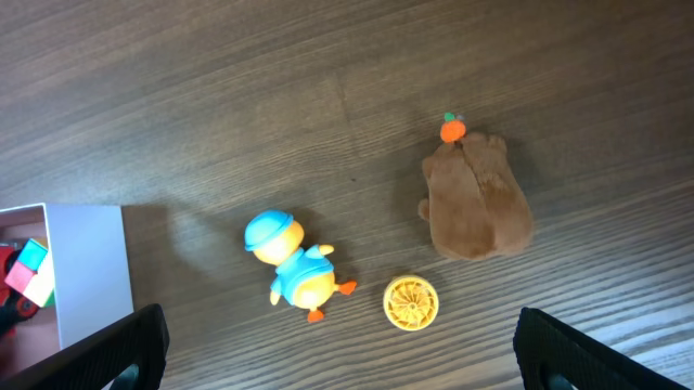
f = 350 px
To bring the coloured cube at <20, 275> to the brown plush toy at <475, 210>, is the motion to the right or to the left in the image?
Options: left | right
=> right
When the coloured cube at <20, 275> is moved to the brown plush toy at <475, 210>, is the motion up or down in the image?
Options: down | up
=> up
